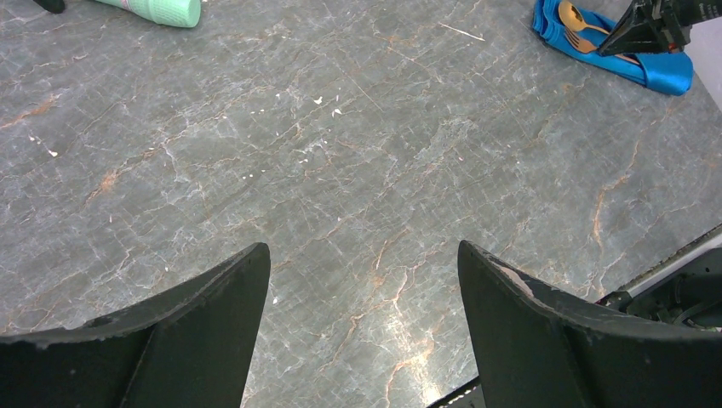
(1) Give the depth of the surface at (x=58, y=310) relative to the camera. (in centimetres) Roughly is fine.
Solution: 32cm.
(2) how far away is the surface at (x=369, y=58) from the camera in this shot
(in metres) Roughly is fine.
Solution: 0.46m.
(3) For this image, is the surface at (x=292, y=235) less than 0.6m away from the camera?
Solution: Yes.
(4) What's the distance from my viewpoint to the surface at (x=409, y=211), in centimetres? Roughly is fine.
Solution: 42cm.
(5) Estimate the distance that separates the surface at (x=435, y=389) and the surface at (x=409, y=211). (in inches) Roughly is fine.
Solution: 7in.
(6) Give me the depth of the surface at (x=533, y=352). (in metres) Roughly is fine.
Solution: 0.08m.
